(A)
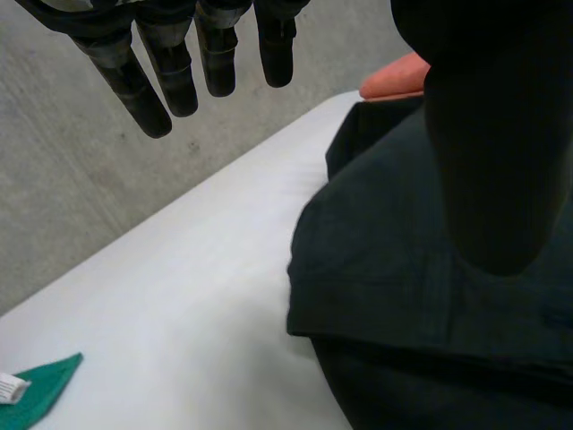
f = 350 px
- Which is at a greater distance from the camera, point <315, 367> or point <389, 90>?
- Point <389, 90>
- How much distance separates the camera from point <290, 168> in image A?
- 57.8 cm
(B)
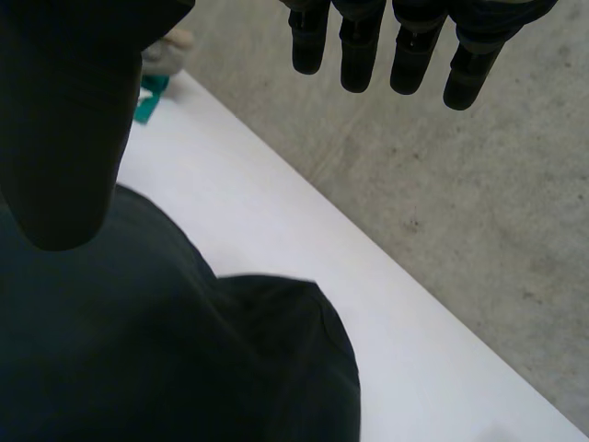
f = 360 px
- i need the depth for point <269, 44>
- 75.1 cm
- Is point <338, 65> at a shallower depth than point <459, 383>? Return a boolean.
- False
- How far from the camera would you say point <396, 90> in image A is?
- 61.8 cm
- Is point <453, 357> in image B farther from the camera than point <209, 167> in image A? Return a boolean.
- False
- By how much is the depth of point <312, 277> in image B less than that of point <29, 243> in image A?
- 11.1 cm
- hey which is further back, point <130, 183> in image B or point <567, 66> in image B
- Point <567, 66> in image B
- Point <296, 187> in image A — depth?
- 50.0 cm
